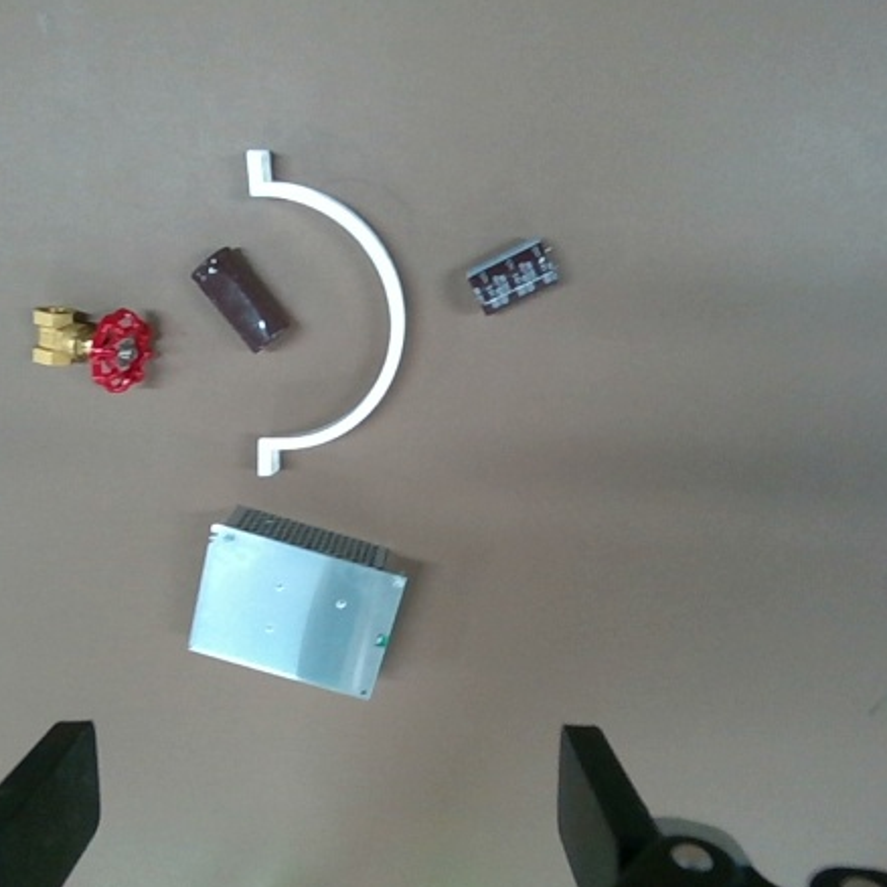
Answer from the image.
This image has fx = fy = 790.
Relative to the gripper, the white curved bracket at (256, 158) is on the left.
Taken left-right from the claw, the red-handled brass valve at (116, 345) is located 148 millimetres left.
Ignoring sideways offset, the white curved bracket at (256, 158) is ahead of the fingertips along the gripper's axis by 301 millimetres.
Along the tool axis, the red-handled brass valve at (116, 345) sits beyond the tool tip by 319 millimetres.
